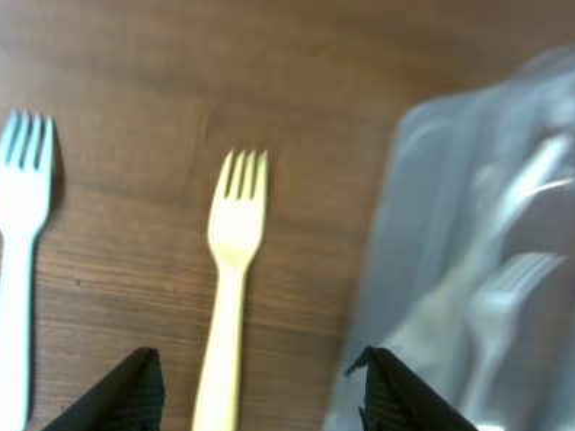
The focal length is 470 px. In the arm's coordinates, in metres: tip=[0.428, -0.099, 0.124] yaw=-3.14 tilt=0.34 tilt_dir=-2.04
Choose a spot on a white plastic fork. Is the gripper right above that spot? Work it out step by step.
White plastic fork: pixel (497, 299)
Where the gripper would land: (220, 229)
Gap right in the image: about 0.155 m
Gap up in the image: about -0.044 m
Image right, in the arm's axes = (cos(yaw), sin(yaw)) = (cos(-3.14), sin(-3.14)) = (-1.000, -0.002)
Image up, in the arm's axes = (-sin(yaw), cos(yaw)) = (0.002, -1.000)
Move = gap right * image right + gap up * image up = 0.155 * (-1.000, -0.002) + (-0.044) * (0.002, -1.000) = (-0.155, 0.044) m
New position = tip + move = (0.428, -0.099) + (-0.155, 0.044) = (0.273, -0.055) m
Distance to move = sqrt((-0.155)^2 + 0.044^2) = 0.161 m
Lined up (within 0.02 m)? 0.161 >= 0.02, so no
